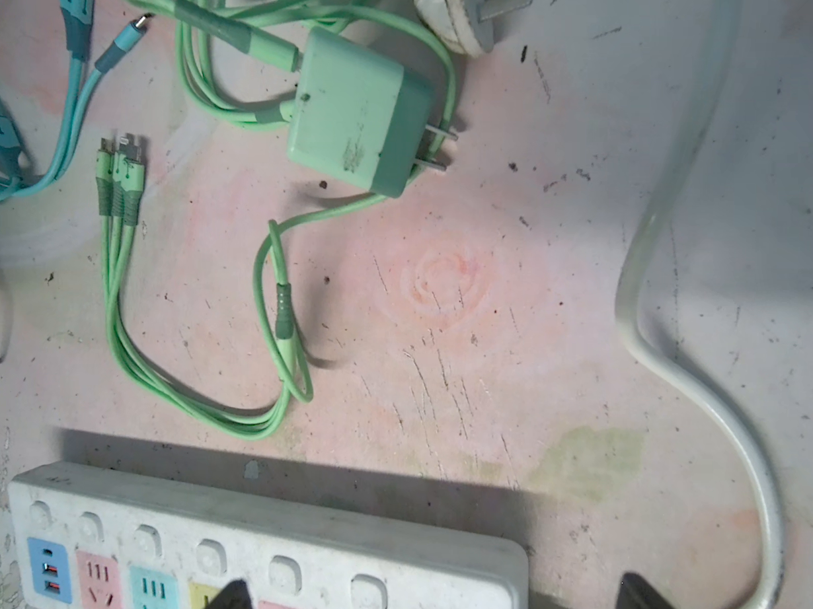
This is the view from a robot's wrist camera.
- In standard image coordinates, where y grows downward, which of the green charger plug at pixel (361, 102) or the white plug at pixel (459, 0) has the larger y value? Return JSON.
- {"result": "the green charger plug"}
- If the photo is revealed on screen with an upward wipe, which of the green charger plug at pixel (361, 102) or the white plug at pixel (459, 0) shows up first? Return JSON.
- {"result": "the green charger plug"}
